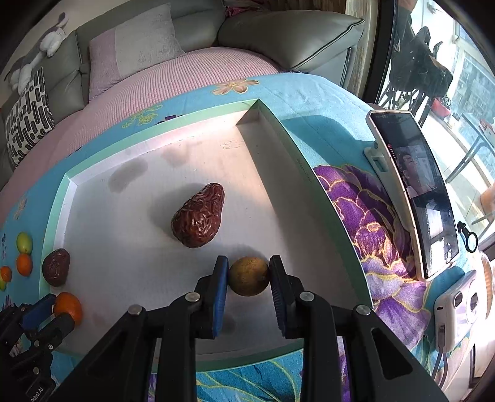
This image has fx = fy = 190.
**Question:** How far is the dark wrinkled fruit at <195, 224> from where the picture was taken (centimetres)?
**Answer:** ~12.2 centimetres

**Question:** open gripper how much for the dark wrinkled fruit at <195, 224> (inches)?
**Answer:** ~1.2 inches

